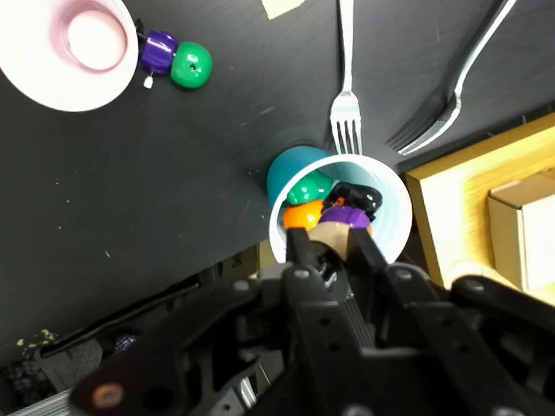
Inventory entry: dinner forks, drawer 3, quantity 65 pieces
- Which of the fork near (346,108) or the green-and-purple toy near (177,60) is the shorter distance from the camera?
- the green-and-purple toy
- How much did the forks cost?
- Can't tell from the photo.
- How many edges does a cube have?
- A cube has twelve edges.
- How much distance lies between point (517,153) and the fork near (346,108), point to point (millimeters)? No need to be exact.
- ~165mm
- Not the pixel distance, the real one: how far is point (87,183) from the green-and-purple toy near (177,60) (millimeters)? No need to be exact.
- ~133mm
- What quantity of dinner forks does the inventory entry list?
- 65 pieces
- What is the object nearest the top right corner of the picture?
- It is a fork.
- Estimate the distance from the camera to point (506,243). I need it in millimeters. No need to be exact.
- ~408mm
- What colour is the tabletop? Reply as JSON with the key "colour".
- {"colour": "black"}
